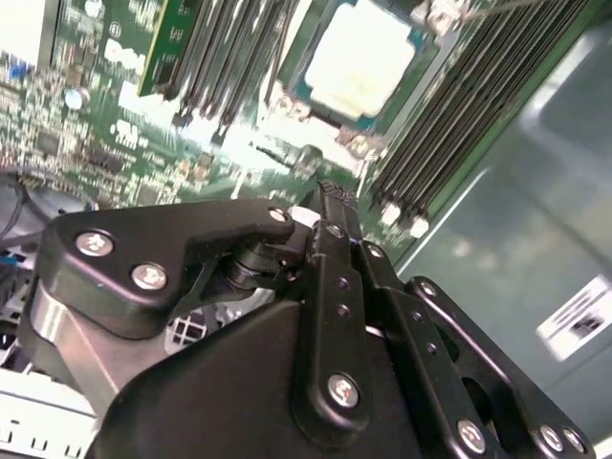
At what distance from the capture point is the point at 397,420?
71 mm

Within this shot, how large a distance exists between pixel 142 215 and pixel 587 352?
14.7 centimetres

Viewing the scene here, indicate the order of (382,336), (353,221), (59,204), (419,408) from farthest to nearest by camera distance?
(59,204) → (353,221) → (382,336) → (419,408)

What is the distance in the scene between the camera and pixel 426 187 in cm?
22.7

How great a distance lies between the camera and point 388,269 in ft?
0.399

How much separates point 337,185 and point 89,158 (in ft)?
0.479

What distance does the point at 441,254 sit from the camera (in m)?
0.222

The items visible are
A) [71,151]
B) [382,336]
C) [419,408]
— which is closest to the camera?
[419,408]

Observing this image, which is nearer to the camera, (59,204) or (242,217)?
(242,217)

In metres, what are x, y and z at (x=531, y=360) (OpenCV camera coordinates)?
(0.088, 0.052, 0.145)

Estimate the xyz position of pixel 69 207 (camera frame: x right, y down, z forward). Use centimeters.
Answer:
(-15.2, -1.3, 24.3)

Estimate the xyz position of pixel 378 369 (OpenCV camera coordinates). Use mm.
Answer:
(16, 30, 81)

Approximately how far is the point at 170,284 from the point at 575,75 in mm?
214

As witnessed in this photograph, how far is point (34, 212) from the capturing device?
226 mm

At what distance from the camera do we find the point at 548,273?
0.504 ft

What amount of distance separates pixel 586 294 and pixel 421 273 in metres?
0.102

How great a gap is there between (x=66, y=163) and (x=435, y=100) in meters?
0.207

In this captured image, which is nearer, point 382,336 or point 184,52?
point 382,336

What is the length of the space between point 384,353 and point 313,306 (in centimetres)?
2.2

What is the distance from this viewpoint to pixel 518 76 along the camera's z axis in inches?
7.57

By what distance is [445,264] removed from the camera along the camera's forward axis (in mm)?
215

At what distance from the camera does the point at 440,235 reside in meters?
0.230

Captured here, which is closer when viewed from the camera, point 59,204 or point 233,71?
point 233,71
